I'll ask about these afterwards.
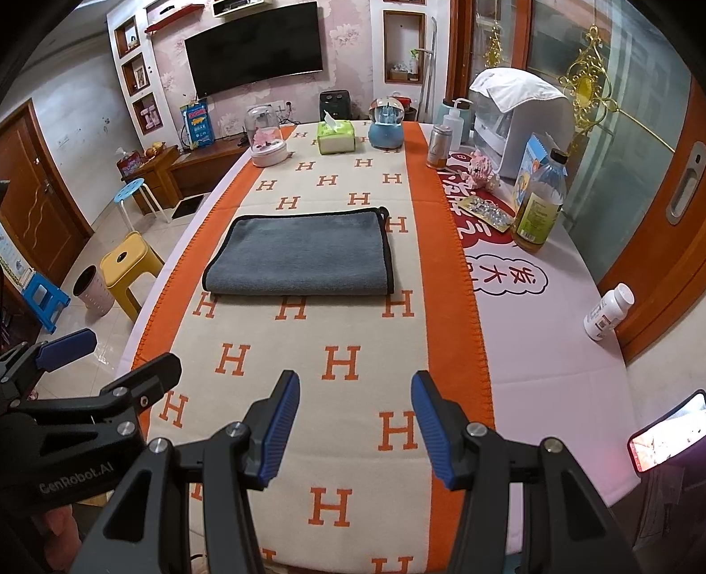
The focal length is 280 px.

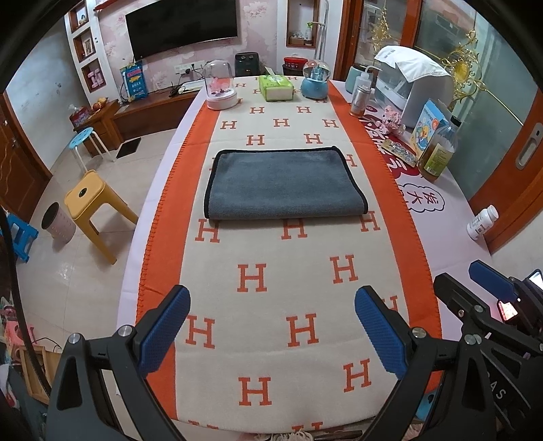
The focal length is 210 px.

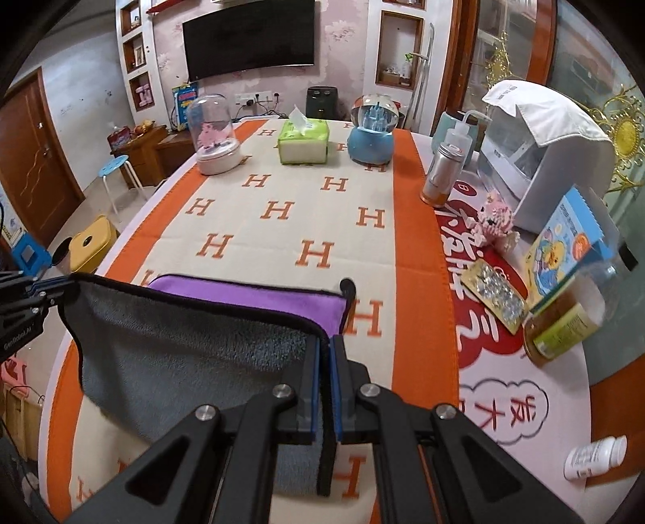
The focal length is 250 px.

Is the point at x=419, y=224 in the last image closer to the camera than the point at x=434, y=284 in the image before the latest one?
No
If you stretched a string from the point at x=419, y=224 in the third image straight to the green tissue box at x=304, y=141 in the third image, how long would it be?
Around 0.270 meters
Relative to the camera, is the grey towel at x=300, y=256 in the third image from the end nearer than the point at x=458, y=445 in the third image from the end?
No
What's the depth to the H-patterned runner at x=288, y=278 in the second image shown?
Around 0.318 meters
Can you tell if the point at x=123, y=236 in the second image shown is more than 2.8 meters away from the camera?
No
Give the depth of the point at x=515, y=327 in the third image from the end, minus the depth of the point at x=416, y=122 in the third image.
-1.130 meters
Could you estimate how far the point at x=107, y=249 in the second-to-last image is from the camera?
Around 1.027 meters
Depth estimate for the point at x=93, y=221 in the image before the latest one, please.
Around 1.257 meters
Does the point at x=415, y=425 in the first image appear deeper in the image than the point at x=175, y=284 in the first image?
No
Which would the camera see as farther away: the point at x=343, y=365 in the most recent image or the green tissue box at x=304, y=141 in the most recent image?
The green tissue box at x=304, y=141 in the most recent image
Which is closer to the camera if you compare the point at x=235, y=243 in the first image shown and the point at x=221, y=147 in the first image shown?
The point at x=235, y=243 in the first image shown
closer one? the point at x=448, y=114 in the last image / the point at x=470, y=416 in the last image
The point at x=470, y=416 in the last image
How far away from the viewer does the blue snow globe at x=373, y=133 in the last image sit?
Around 0.429 meters
